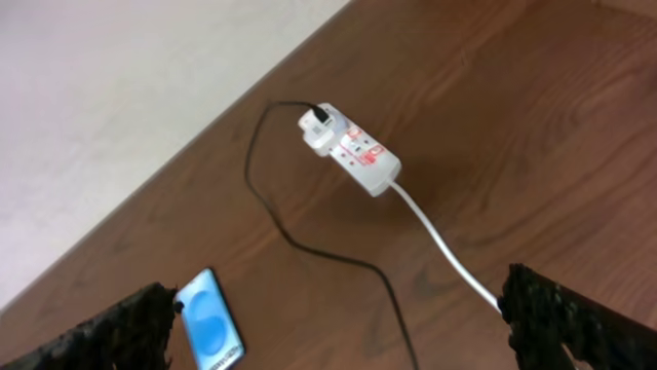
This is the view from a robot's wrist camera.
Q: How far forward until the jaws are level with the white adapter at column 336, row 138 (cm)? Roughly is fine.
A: Around 43 centimeters.
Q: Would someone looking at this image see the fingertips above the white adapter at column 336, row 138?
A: No.
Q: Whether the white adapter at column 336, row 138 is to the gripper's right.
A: Yes.
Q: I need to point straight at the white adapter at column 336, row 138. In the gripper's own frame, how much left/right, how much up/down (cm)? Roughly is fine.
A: 1 centimeter to the right; 8 centimeters down.
